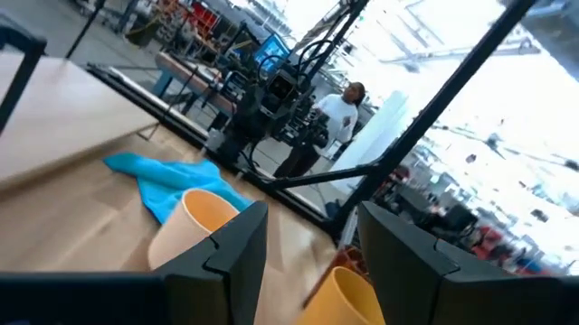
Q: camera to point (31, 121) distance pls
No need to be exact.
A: Approximately 0.3 meters.
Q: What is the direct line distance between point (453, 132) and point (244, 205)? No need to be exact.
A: Around 4.2 meters.
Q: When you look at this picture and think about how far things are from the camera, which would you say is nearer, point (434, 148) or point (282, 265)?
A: Point (282, 265) is the nearer one.
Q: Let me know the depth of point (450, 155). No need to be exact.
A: 4.0 meters.
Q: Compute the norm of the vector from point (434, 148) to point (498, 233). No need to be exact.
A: roughly 1.4 meters
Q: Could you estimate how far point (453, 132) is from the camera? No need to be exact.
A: I'd say 4.0 meters.
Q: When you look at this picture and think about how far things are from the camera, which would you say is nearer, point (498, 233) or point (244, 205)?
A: It's point (244, 205).
